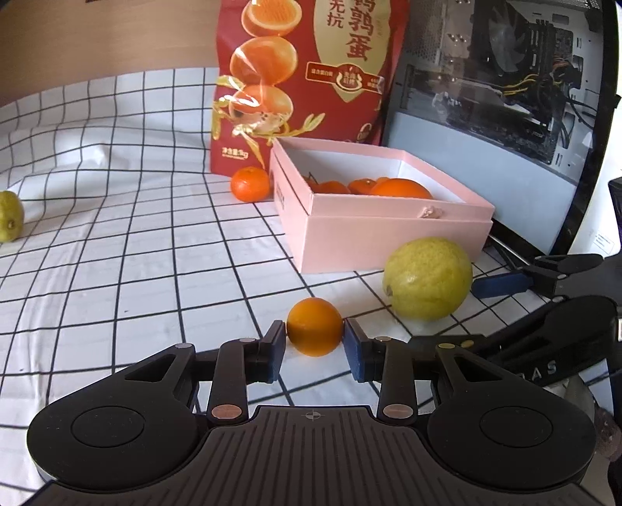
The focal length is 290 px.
Q1. need width of the small orange at (314, 322)
Round it.
A1. Approx. 3 centimeters.

Q2. Estimate depth: the tangerine at (396, 187). Round it.
A2. Approx. 25 centimeters.

Q3. Please compare the red bag at (305, 67) and the small orange at (314, 322) and say which is nearer to the camera.
A3. The small orange.

Q4. Quick check: how far is the large yellow-green fruit at (428, 273) from the red bag at (305, 67)? Round it.
A4. Approx. 30 centimeters.

